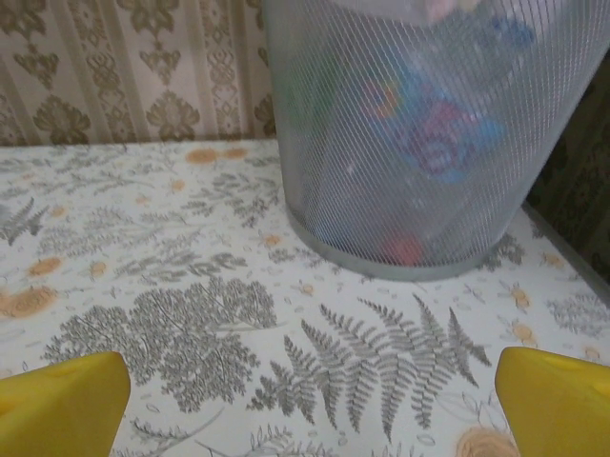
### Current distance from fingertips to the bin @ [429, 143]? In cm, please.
~17.0 cm.

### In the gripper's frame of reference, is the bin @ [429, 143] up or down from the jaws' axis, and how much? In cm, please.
Up: 2.4 cm.

